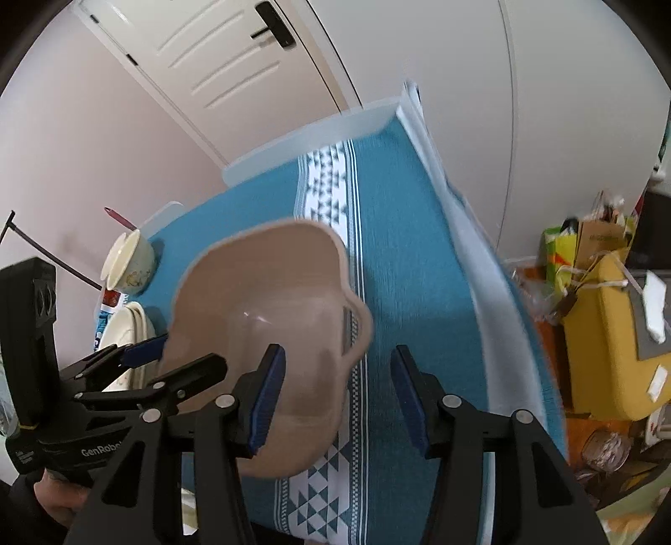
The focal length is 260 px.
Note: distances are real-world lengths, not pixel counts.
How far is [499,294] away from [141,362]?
8.70 inches

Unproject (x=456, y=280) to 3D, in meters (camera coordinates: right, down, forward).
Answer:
(0.071, -0.002, 0.139)

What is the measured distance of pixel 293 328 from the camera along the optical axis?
165mm

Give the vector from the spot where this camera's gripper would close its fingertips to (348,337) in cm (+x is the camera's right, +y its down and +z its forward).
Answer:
(0.7, -0.6, 1.8)

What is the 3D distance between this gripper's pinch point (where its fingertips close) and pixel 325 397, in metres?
0.03

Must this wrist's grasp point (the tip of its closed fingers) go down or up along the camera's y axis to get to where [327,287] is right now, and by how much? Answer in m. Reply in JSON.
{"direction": "up", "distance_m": 0.034}

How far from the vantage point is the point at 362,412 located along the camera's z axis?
5.01 inches

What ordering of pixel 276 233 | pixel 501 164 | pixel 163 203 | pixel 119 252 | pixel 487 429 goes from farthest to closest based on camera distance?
pixel 163 203
pixel 501 164
pixel 119 252
pixel 276 233
pixel 487 429

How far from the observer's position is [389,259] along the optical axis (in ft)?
0.54

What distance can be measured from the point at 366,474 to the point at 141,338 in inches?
9.35

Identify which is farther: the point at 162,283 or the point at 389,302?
the point at 162,283

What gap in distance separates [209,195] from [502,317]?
1.41 m

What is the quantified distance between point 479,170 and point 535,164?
0.14 meters

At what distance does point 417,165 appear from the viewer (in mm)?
192

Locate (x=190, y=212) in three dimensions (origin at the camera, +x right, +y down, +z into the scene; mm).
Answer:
(-221, -109, 338)

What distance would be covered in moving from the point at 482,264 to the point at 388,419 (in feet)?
0.30

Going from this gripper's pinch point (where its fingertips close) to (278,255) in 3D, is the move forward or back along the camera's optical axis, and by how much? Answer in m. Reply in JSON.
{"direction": "forward", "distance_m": 0.025}

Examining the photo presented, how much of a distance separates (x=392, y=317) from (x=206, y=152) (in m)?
1.45

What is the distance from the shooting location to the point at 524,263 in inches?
25.97

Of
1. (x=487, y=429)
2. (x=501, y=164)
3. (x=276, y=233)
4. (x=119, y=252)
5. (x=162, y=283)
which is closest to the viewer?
(x=487, y=429)

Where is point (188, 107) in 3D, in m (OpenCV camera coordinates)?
(-0.719, -0.870, 0.884)

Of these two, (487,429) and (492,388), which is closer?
(487,429)

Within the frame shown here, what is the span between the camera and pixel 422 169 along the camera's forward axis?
0.617 feet

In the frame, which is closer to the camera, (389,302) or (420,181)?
(389,302)

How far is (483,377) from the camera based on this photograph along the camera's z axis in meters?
0.11

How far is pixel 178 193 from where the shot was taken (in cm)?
100.0

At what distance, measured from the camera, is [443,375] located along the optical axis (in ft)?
0.39
